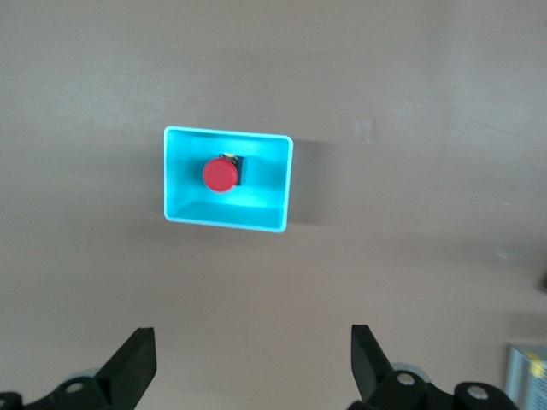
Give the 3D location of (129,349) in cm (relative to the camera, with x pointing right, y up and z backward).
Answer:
(-5.7, -5.5, -12.7)

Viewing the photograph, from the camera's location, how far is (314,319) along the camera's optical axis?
1.562 feet

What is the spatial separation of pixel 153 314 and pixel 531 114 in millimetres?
569

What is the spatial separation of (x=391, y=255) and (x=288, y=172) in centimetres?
19.3

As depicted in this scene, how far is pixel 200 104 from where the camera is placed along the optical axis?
16.61 inches

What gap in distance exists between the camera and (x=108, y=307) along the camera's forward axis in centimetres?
50.4

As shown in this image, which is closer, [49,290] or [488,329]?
[488,329]

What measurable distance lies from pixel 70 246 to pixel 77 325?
5.17 inches

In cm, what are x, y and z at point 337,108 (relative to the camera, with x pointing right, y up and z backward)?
(7.5, 12.4, -40.7)

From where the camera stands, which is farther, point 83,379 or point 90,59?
point 90,59

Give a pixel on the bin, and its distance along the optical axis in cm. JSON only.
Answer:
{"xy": [226, 219], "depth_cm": 39.6}

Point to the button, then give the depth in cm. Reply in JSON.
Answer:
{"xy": [220, 174], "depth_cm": 36.1}

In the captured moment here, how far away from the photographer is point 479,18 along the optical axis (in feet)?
1.21

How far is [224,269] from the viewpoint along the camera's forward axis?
471 millimetres

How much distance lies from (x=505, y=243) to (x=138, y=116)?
0.51 m

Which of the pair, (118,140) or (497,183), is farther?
(118,140)

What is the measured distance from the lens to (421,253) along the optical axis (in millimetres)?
439

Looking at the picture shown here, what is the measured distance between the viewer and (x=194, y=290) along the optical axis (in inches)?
19.02

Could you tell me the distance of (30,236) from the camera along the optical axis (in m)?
0.49
